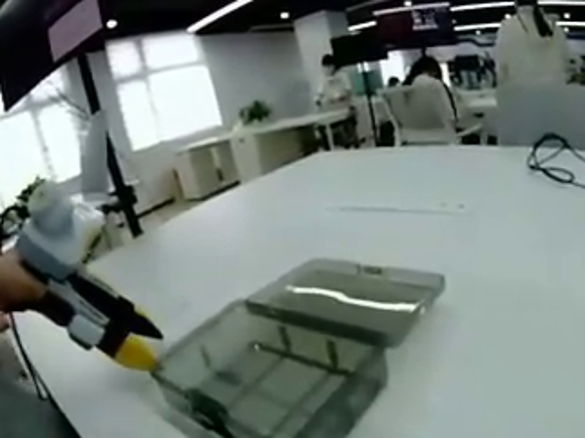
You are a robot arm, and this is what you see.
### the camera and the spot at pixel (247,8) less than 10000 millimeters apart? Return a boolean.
true

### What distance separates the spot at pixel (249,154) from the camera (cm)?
Seen from the camera, the spot at pixel (249,154) lies at a depth of 421.3 centimeters.

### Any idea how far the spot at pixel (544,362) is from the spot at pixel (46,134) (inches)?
Between the spot at pixel (544,362) and the spot at pixel (46,134), the distance is 204.3 inches.

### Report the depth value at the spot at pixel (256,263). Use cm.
The distance between the lens and the spot at pixel (256,263) is 56.2 centimeters.

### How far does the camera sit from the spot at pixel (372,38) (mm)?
Measured from the camera, the spot at pixel (372,38) is 3471 millimeters away.

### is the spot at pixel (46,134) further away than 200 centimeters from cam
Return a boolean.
true

